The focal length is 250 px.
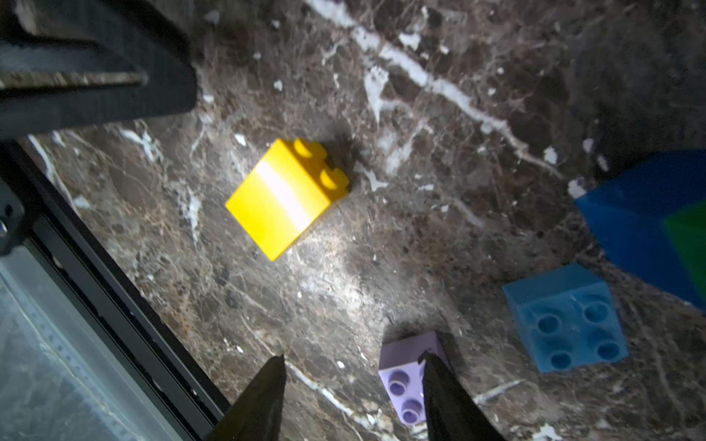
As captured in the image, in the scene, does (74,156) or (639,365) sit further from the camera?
(74,156)

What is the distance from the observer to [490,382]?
0.439 feet

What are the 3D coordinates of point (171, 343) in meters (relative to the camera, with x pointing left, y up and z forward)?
(0.134, -0.082, 0.186)

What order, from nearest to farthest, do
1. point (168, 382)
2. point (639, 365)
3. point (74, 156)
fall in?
point (639, 365)
point (74, 156)
point (168, 382)

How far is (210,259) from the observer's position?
0.518ft

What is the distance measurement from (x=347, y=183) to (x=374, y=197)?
0.052 feet

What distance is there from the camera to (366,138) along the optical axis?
11.9cm

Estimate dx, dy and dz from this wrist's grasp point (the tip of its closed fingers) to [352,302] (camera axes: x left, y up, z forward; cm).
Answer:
(-0.1, 1.0, 4.6)

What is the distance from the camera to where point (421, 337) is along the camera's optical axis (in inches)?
5.33

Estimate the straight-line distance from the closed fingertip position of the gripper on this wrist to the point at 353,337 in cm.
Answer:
5.3

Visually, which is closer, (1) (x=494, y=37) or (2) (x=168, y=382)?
(1) (x=494, y=37)

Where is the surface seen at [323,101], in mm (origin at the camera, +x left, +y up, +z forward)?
(12, 56, 120)

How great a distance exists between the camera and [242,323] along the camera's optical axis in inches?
6.47

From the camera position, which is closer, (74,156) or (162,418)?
(74,156)

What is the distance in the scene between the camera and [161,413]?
0.205m

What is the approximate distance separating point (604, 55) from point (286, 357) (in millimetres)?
208

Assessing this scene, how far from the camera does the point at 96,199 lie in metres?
0.169

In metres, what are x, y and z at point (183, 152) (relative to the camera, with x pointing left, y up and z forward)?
(0.097, 0.040, 0.145)

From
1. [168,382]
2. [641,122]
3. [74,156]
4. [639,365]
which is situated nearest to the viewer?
[641,122]

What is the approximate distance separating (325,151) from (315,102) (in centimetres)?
2.3

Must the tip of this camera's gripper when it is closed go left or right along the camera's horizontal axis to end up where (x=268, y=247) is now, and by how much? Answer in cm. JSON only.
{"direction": "left", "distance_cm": 3.6}

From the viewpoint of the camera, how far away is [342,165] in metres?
0.125

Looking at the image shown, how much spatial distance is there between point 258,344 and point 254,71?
0.152 meters

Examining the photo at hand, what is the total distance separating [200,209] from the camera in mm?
151

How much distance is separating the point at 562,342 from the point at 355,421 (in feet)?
0.416

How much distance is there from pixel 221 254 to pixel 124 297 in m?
0.099

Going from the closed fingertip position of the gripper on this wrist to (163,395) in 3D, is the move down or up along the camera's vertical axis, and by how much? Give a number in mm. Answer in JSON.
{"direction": "down", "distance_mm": 80}
